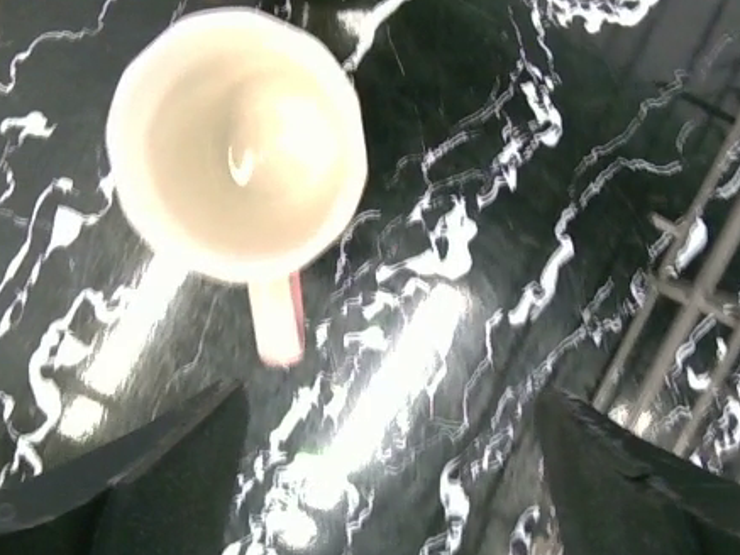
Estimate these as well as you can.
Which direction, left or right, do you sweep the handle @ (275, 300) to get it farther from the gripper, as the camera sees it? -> left
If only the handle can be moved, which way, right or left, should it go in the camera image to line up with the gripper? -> right
